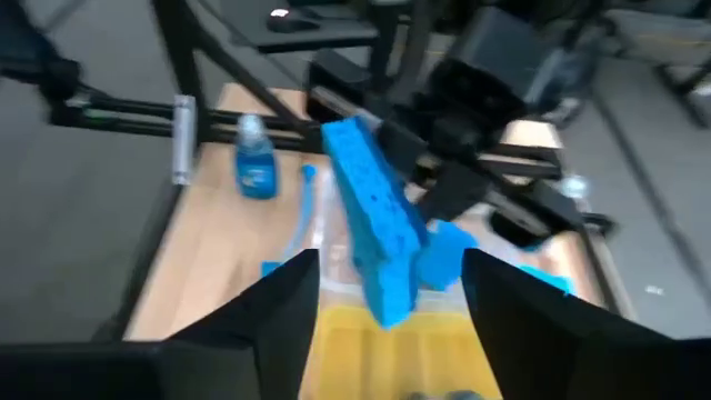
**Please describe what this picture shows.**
A slightly blurry view from a gripper's camera shows a wooden work surface with a blue item in the middle, a small blue bottle, a yellow container and black robotic equipment.

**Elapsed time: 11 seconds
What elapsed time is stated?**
11 seconds

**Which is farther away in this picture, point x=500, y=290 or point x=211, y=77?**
point x=211, y=77

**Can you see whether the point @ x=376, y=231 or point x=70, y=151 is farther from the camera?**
point x=70, y=151

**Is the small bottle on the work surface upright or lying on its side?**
Upright

